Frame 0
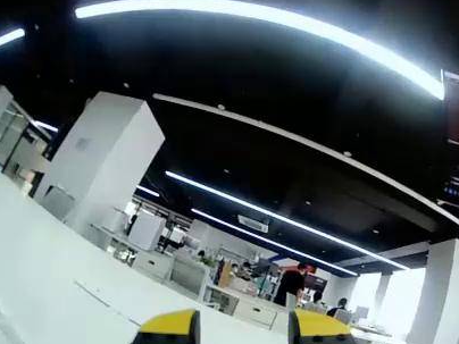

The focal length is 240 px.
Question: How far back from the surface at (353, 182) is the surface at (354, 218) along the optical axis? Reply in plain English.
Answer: The additional distance from the camera to the surface at (354, 218), beyond the surface at (353, 182), is 0.71 m.

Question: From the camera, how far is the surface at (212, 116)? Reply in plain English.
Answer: The surface at (212, 116) sits 3.32 m from the camera.

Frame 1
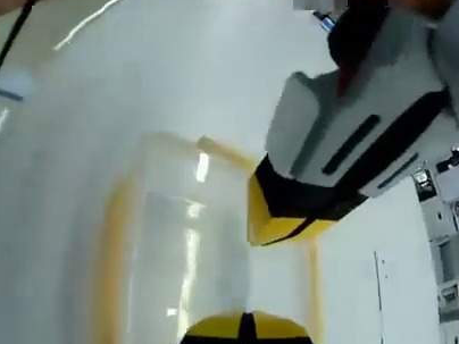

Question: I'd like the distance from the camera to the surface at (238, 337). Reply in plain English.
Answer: The distance from the camera to the surface at (238, 337) is 0.08 m.

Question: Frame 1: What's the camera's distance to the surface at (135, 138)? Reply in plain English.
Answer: From the lens, the surface at (135, 138) is about 0.22 m away.

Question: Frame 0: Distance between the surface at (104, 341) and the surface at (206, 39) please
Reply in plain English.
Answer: The direct distance between the surface at (104, 341) and the surface at (206, 39) works out to 2.62 m.

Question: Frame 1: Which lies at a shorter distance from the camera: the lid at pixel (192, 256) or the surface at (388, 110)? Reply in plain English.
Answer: Of the lid at pixel (192, 256) and the surface at (388, 110), nearest the camera position is the surface at (388, 110).

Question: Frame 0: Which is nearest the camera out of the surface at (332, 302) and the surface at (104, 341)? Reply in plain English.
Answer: Between the surface at (332, 302) and the surface at (104, 341), the lens is nearest to the surface at (104, 341).

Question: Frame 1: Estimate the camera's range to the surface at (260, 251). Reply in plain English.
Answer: The surface at (260, 251) is at a depth of 0.24 m.

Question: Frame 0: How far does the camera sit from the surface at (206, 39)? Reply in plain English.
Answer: Looking through the camera, the surface at (206, 39) is about 2.27 m away.

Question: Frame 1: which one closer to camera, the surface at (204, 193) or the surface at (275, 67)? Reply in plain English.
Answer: Of the surface at (204, 193) and the surface at (275, 67), the camera is closer to the surface at (204, 193).

